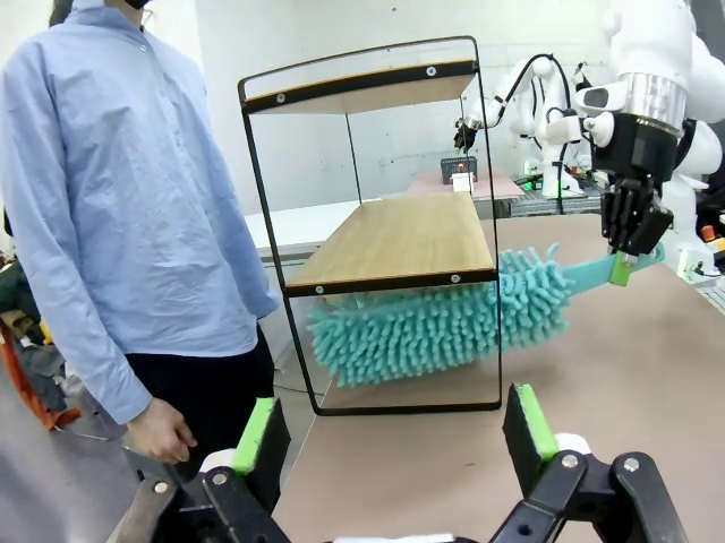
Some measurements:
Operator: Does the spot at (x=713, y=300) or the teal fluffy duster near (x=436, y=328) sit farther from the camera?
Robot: spot at (x=713, y=300)
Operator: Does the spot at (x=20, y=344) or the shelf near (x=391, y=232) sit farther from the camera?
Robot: spot at (x=20, y=344)
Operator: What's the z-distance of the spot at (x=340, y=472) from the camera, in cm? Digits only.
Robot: 36.3
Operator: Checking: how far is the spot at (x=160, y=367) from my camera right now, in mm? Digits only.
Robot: 560
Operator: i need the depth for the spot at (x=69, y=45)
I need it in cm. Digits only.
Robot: 38.3
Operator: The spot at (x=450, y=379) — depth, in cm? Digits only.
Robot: 47.4
